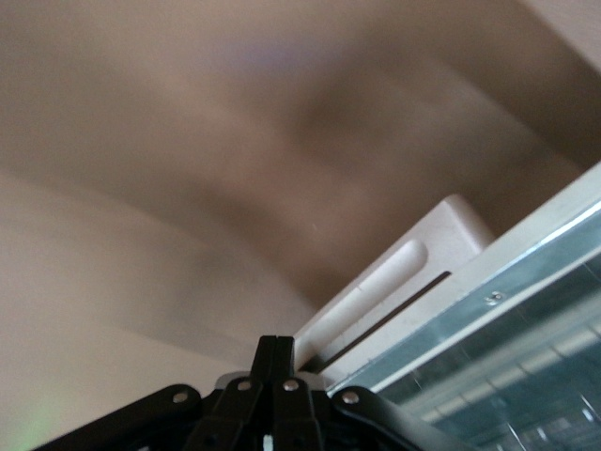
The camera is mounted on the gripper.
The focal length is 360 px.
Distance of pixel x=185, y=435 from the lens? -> 7.8cm
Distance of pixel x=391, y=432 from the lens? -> 8.6cm
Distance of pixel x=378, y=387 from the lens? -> 14.6cm
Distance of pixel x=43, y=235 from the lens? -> 21.6cm
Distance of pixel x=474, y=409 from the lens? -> 21.1cm
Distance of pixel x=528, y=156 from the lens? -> 18.7cm
